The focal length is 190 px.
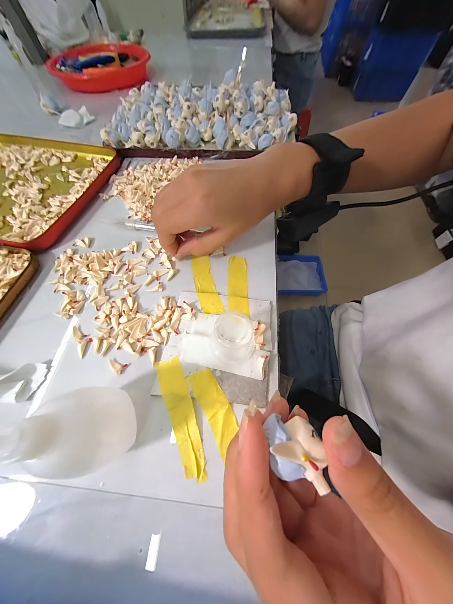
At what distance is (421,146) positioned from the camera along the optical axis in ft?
0.63

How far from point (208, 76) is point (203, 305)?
0.68m

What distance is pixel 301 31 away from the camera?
76.4 cm

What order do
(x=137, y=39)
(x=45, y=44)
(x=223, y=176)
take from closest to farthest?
(x=223, y=176) → (x=45, y=44) → (x=137, y=39)

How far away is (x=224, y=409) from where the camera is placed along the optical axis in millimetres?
147

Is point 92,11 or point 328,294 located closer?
point 92,11

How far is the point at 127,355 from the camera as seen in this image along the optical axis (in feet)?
0.55

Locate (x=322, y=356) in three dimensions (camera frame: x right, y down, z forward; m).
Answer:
(0.159, 0.091, 0.321)

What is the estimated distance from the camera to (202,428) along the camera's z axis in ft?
0.47

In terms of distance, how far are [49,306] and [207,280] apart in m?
0.16

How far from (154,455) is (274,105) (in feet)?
1.50

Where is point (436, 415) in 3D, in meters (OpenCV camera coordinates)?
(0.183, 0.099, 0.170)

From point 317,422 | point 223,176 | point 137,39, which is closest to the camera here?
point 223,176

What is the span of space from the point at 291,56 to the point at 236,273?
4.139 feet

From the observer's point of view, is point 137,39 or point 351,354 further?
point 137,39

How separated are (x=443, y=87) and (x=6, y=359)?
217.4cm

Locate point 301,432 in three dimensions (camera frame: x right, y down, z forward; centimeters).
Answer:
(3.2, 5.4, 8.1)

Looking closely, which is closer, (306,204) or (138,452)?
(138,452)

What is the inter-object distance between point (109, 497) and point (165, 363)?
0.09 m

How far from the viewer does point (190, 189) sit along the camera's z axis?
0.486ft

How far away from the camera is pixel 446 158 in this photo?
0.20m

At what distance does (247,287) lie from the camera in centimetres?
19.7

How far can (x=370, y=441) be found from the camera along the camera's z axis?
0.23 metres
